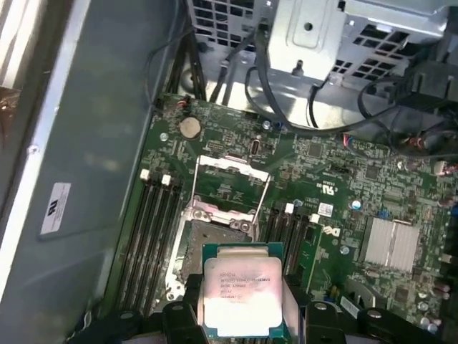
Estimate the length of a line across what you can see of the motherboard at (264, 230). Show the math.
Real size ≈ 30.4 cm
Opposite edges: (129, 198), (441, 272)
Size in pixels = sqrt((441 - 129)^2 + (272 - 198)^2) = 321 px
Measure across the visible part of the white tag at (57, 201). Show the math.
Real size ≈ 3.0 cm
Opposite edges: (49, 232), (62, 183)
Size in pixels = sqrt((62 - 49)^2 + (232 - 183)^2) = 51 px
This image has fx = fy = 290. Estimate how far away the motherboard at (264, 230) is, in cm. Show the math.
Distance from the camera = focal length * real size / size in pixels = 290 * 30.4 / 321 = 27.5 cm
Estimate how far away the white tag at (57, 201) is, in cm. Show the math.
Distance from the camera = focal length * real size / size in pixels = 290 * 3.0 / 51 = 17.1 cm
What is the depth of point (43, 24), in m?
0.130
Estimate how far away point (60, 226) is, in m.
0.174
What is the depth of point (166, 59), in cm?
28.2
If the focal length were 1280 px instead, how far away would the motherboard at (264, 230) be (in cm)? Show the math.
Distance from the camera = focal length * real size / size in pixels = 1280 * 30.4 / 321 = 121.2 cm
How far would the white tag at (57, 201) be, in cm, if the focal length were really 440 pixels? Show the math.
Distance from the camera = focal length * real size / size in pixels = 440 * 3.0 / 51 = 25.9 cm
